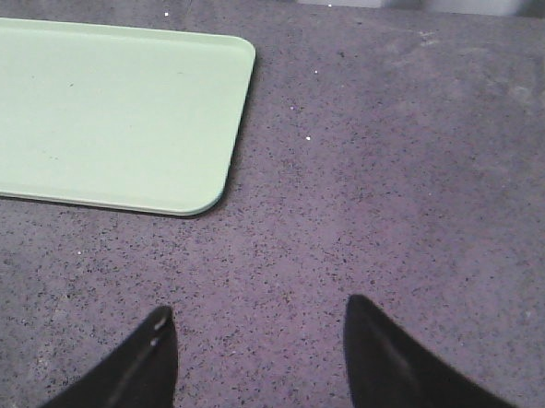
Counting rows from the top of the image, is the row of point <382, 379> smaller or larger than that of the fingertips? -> Larger.
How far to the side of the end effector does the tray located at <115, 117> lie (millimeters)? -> Left by 150 mm.
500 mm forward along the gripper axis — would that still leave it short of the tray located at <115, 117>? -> No.
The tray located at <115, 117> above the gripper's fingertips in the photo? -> Yes.
